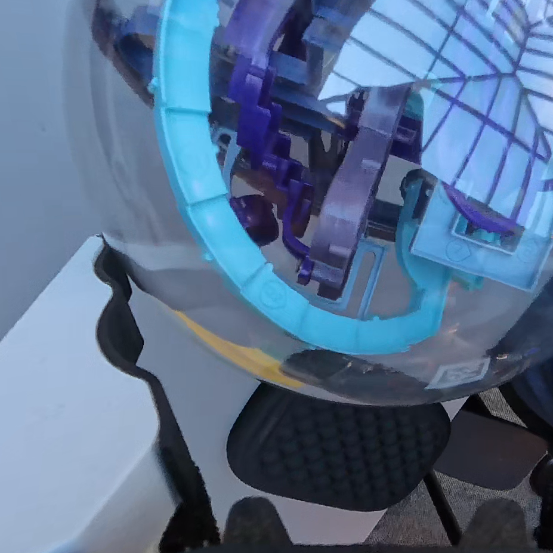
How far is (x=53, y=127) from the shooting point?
29.2cm

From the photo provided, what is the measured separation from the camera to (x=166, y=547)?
321mm

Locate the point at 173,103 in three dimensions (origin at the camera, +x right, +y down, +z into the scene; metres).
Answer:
(-0.018, -0.032, 0.095)

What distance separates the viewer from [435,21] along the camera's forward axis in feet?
0.253

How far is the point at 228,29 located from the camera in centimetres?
8.9

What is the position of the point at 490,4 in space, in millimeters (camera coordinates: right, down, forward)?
(36, -46, 73)

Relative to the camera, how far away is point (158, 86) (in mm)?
94

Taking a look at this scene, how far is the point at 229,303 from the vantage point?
0.114 metres

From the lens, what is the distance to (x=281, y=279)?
0.105m

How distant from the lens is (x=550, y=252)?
0.091 metres

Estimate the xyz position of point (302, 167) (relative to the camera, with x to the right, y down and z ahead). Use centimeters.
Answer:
(0.6, -2.2, 9.5)

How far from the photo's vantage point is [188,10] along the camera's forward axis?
0.089 m
